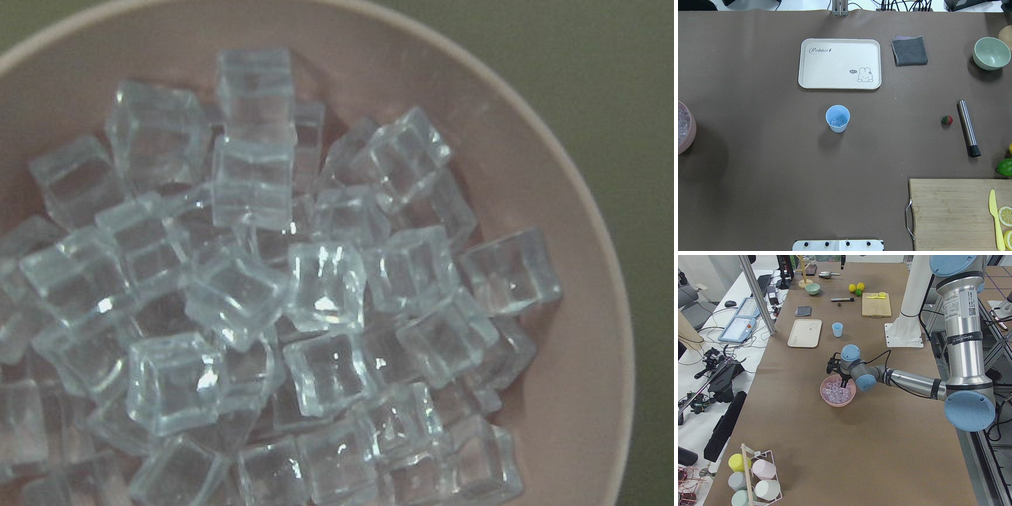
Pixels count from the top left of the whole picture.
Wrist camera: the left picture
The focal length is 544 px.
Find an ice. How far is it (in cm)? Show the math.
Pixel: (316, 294)
Endpoints: (326, 243), (326, 331)
Apparent size = 331 - 243 = 88 px
True size: about 2.9 cm
Depth = focal length * true size / apparent size = 544 * 2.9 / 88 = 17.9 cm
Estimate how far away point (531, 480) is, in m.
0.193
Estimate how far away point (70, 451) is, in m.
0.179
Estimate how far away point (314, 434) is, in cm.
19.2
